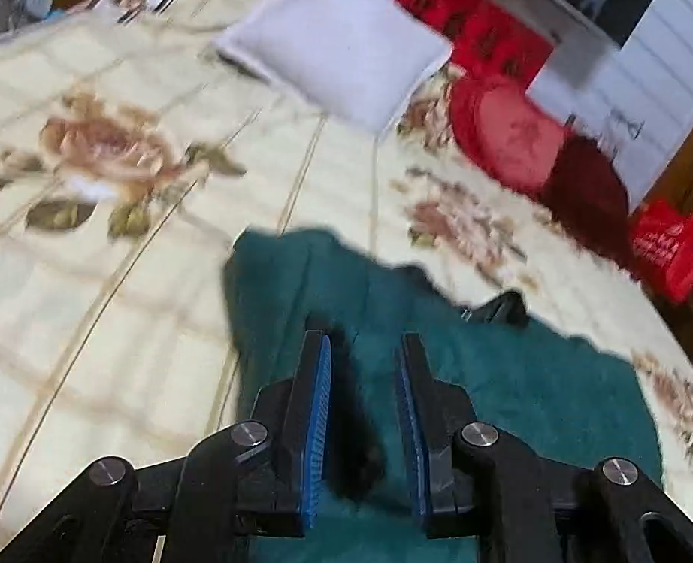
If you stretched a string from the spot at pixel 570,376 straight to the spot at pixel 546,183, how long would it be? Answer in inches. Digits only. 40.3
I want to know how far the spot at pixel 247,164 is from the spot at pixel 656,8. Answer in inches. Digits only. 55.8
How far is the spot at pixel 656,8 from where the picture was taken? Answer in inches. Digits only. 41.2
Looking at this photo, what's the depth of the spot at pixel 546,183? Answer in inches. Digits only. 49.2
Distance of the spot at pixel 206,128 relative to the spot at pixel 434,210? Answer in inches. Digits only. 14.9
